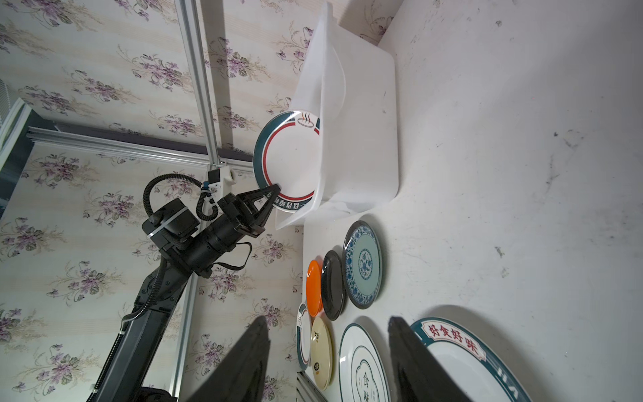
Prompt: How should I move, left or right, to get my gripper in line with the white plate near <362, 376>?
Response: right

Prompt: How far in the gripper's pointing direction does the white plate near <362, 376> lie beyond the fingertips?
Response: approximately 17.3 cm

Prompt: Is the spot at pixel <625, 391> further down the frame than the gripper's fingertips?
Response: yes

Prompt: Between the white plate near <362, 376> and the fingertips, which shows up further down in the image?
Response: the white plate near <362, 376>

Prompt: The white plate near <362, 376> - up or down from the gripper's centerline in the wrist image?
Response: down

